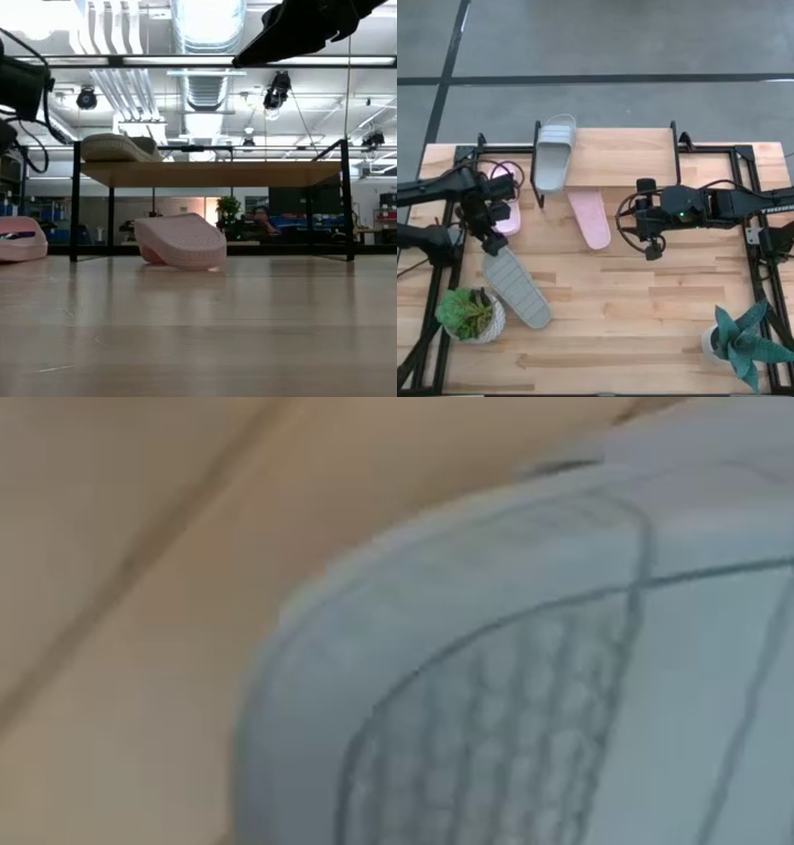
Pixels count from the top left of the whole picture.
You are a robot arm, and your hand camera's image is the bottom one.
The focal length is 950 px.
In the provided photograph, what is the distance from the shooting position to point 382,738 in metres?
0.111

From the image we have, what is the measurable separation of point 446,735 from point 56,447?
0.082 metres

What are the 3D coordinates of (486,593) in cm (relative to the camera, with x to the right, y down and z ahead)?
(1.0, -0.3, 10.9)

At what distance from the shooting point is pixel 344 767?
0.363ft

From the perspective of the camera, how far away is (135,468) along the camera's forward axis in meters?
0.157

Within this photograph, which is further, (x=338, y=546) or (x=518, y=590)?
(x=338, y=546)

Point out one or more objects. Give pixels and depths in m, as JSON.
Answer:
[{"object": "grey sole", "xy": [669, 759], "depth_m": 0.135}]

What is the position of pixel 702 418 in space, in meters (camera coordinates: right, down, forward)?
(0.049, -0.033, 0.171)

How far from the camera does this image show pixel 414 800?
0.117m

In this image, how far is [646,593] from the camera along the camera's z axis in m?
0.118

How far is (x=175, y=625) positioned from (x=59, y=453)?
0.126 ft

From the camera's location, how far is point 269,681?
11.0cm

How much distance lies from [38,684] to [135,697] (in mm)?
19

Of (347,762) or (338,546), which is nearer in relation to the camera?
(347,762)

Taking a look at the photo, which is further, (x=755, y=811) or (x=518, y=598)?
(x=755, y=811)

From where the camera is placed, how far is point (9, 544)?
152mm

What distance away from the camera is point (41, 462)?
0.491 feet

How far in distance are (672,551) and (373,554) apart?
3.5cm
